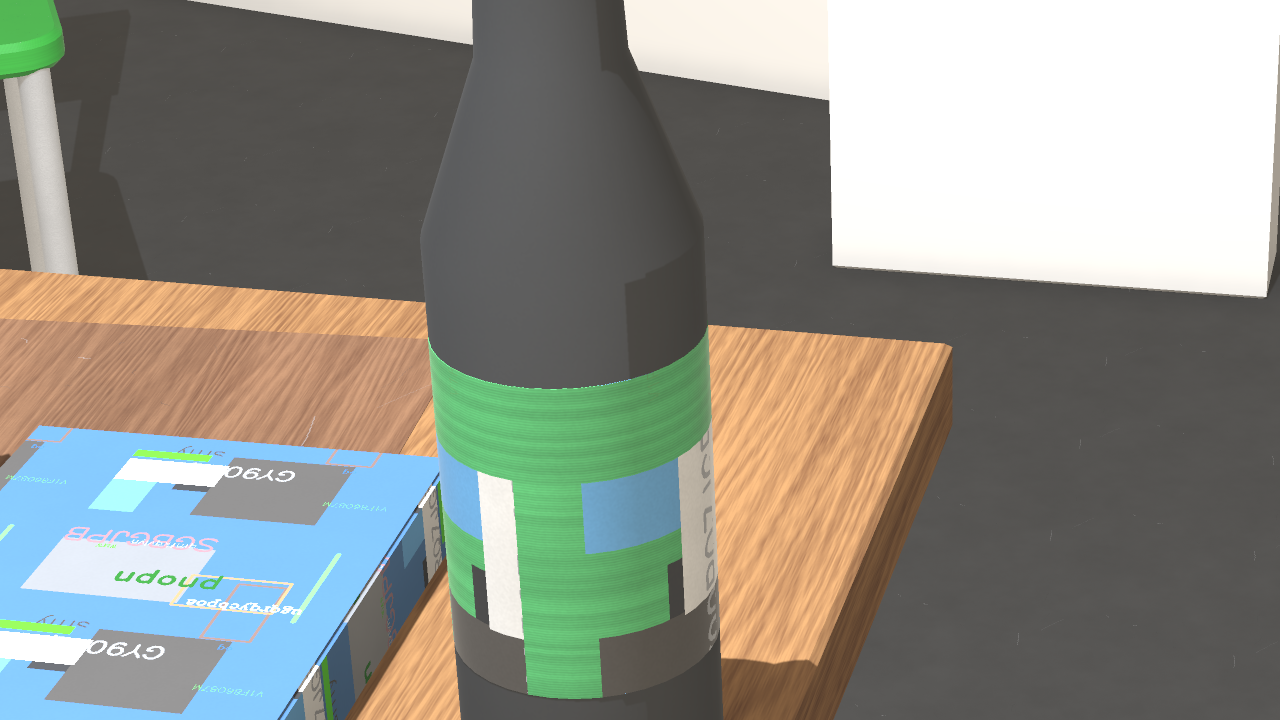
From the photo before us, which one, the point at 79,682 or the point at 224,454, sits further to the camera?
the point at 224,454

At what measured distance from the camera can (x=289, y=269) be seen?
3182 millimetres

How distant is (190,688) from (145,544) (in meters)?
0.07

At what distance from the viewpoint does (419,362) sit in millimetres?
891

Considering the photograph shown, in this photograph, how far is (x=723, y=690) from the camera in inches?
28.35

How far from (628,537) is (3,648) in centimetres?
17.0

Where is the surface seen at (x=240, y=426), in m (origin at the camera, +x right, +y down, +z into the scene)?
(-0.115, 0.019, 0.858)

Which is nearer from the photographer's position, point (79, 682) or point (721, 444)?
point (79, 682)

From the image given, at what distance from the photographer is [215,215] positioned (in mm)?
3324

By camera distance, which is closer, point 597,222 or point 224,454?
point 597,222

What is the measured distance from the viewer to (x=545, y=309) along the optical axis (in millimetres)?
605

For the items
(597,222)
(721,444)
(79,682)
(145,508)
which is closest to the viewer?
(597,222)

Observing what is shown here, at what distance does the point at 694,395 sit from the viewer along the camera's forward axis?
0.63m

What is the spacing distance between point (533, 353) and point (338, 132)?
116.40 inches

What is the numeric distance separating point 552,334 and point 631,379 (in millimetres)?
20

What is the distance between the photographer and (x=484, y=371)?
61.6cm

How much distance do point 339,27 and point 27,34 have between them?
1.38m

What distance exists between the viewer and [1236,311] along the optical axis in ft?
9.78

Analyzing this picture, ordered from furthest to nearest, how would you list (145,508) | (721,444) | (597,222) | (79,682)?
(721,444)
(145,508)
(79,682)
(597,222)

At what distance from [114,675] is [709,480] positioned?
0.502 ft

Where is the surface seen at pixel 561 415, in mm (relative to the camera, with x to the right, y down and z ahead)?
(-16, 11, 615)

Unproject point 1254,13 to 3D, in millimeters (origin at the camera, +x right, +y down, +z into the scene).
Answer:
(592, -334, 2875)

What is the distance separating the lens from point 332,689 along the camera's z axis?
2.316 ft
